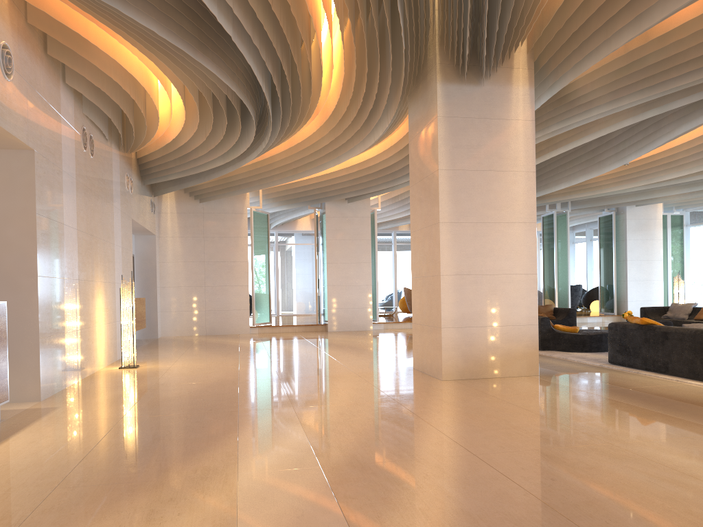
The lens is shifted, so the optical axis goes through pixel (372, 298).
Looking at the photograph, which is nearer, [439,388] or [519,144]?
[439,388]

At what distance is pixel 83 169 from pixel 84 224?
0.75 m

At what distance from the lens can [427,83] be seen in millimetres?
7530

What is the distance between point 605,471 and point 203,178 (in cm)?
1137

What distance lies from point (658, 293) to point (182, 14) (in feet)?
55.4

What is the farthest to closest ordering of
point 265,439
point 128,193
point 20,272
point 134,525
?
1. point 128,193
2. point 20,272
3. point 265,439
4. point 134,525

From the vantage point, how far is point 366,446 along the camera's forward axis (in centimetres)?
422

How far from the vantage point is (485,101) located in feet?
24.0

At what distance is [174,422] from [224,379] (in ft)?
8.47

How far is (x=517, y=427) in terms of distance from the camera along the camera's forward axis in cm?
470

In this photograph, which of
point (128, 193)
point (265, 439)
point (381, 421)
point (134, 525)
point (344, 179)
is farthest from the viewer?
point (344, 179)

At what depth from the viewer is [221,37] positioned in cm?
663

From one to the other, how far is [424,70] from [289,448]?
533 cm

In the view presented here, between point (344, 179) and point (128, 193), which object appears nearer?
point (128, 193)

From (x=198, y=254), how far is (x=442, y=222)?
10455mm

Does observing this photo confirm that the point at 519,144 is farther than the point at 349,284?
No

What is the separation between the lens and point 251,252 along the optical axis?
648 inches

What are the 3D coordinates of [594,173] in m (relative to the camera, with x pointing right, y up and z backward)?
(4.89, 2.75, -13.42)

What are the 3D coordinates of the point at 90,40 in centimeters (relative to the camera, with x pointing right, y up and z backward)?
(-314, 287, -677)

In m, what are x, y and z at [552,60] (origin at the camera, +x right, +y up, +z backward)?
(2.14, 2.83, -7.22)

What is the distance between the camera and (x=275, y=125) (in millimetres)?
9813

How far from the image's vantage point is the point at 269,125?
29.8 feet

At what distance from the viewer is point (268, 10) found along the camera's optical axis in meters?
6.11
